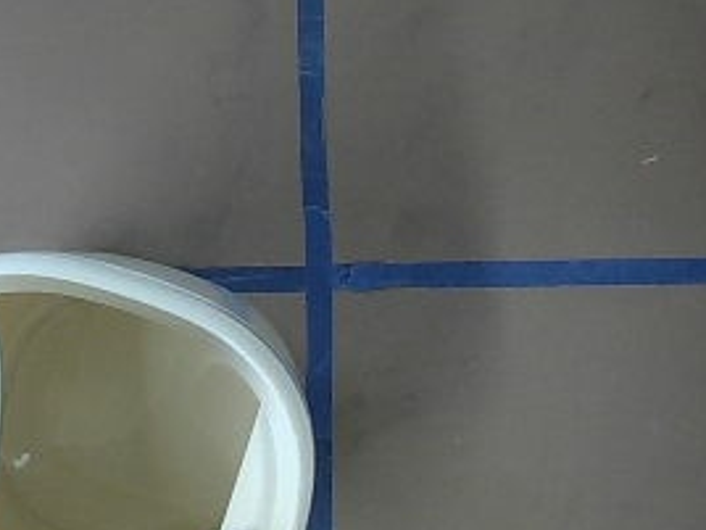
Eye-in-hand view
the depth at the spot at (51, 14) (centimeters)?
45.3 centimeters.
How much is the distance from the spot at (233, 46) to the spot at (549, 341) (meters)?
0.163 meters.
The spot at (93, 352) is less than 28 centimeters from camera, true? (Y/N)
N.
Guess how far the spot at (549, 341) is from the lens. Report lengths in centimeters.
46.6 centimeters.
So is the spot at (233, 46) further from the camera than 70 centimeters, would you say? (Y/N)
N.
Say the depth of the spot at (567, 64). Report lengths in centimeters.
46.1 centimeters.
